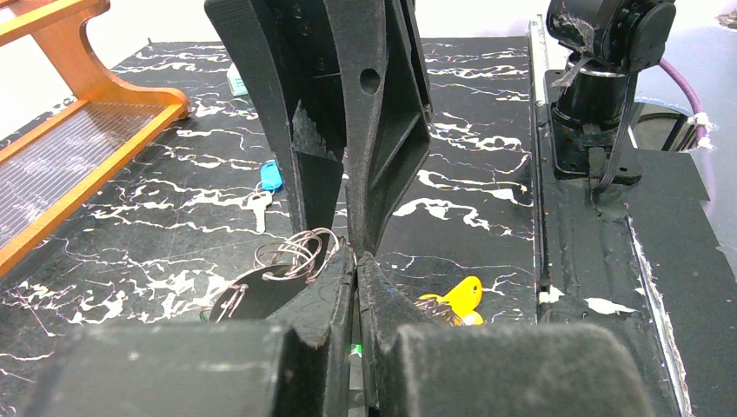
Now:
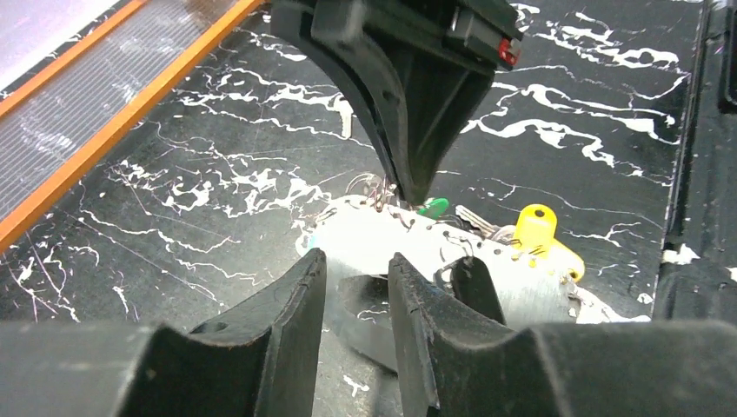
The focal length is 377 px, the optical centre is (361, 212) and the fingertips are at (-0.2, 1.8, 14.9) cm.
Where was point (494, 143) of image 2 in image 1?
[393, 222]
